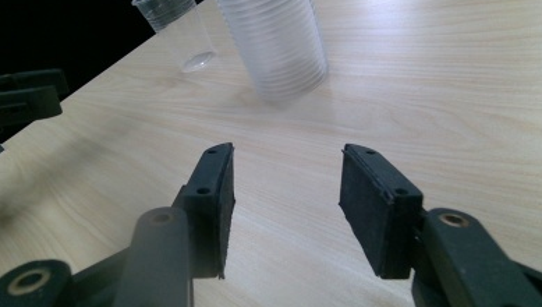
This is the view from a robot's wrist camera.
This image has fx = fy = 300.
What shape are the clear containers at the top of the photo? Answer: They are round and roughly cylindrical, like drinking cups.
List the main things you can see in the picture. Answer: Black gripper fingers, clear plastic cups, wooden-looking table
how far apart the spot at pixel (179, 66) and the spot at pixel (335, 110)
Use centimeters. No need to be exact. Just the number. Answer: 24
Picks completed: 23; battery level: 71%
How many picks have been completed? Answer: 23 picks have been completed.
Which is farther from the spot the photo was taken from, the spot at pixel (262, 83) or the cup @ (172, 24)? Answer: cup @ (172, 24)
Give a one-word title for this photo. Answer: Gripper
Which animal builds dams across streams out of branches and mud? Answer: The beaver
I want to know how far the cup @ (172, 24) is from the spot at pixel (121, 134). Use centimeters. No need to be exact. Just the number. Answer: 13
